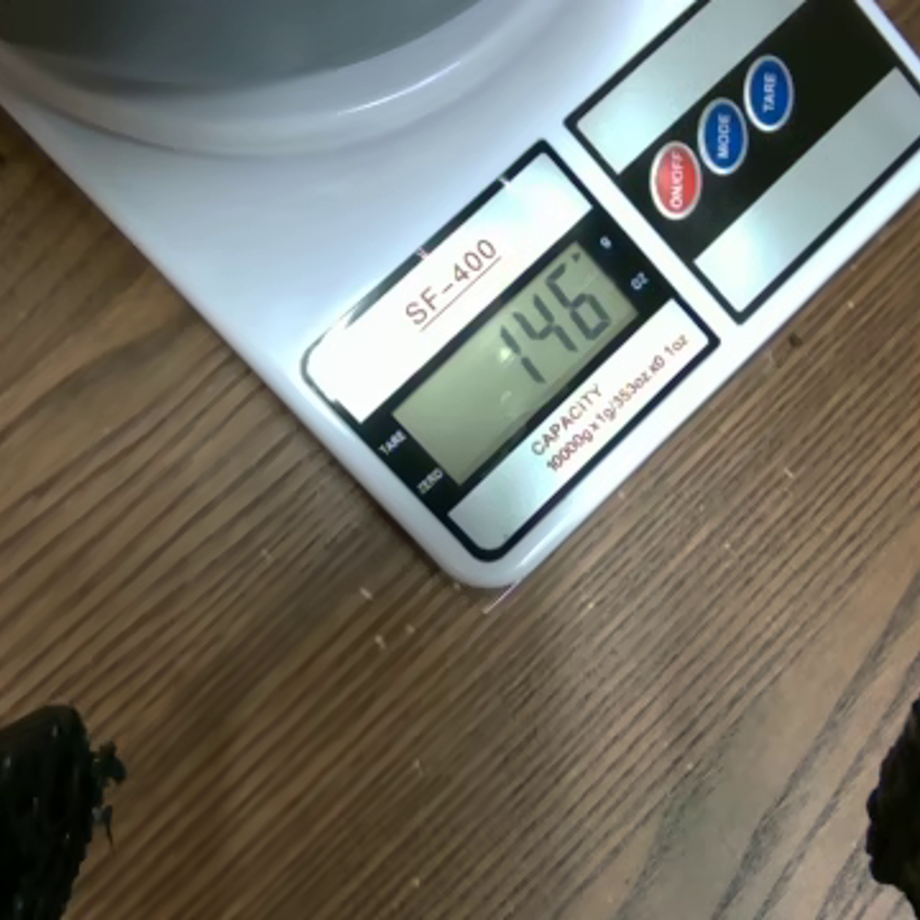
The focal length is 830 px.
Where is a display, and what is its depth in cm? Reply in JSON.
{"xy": [560, 320], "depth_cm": 16.8}
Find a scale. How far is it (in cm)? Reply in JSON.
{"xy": [497, 228], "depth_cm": 16.6}
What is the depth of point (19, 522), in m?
0.173
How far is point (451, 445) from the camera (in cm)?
16.5
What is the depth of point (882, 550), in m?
0.189
